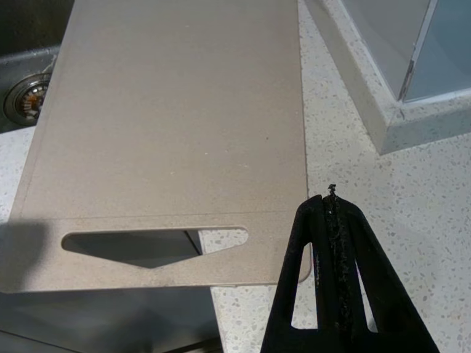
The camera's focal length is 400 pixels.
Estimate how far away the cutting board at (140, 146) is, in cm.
38.4
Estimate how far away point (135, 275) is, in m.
0.304
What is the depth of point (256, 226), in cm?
33.7
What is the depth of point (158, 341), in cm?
92.7
